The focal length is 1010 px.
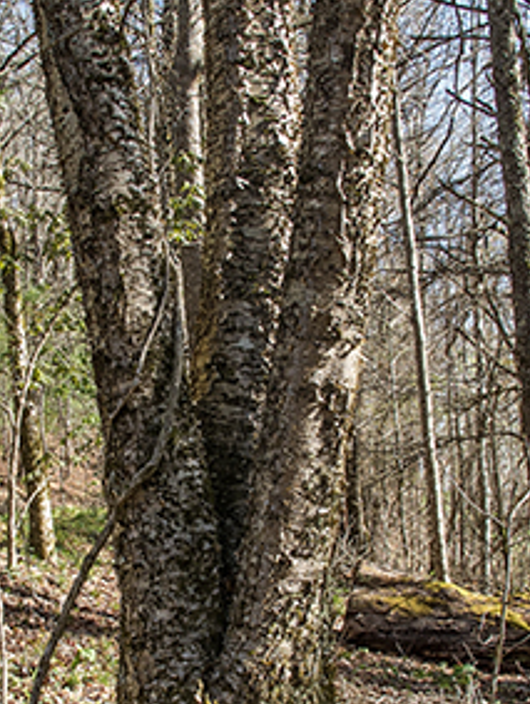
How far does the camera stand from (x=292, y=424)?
3000 mm

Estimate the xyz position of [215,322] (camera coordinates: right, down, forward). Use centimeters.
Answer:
(-18, -10, 351)

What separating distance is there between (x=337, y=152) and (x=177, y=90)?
794 centimetres

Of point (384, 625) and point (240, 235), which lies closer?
point (240, 235)

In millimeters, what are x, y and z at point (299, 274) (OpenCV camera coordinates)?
(99, -224, 3055)

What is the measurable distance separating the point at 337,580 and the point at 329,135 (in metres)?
1.34

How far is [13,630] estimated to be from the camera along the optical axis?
8663 mm

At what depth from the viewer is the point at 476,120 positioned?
1984cm

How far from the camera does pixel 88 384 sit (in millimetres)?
11057

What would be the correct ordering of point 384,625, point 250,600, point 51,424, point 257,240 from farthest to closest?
point 51,424
point 384,625
point 257,240
point 250,600

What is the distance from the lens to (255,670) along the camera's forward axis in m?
2.88

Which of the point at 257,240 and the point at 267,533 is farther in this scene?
the point at 257,240

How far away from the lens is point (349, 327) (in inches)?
120

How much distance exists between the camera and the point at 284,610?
2.93 metres

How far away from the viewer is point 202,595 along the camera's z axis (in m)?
3.01

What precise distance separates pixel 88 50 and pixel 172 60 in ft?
26.3

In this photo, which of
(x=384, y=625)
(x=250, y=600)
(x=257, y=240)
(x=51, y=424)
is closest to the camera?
(x=250, y=600)

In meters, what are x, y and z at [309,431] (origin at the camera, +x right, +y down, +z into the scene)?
(0.13, 0.24, 2.99)

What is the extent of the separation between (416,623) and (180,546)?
24.3 feet

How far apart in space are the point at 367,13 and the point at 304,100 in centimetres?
30

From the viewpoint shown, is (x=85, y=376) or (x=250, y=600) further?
(x=85, y=376)

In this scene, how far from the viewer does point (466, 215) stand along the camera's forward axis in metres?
19.1

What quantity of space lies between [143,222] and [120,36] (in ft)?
2.06
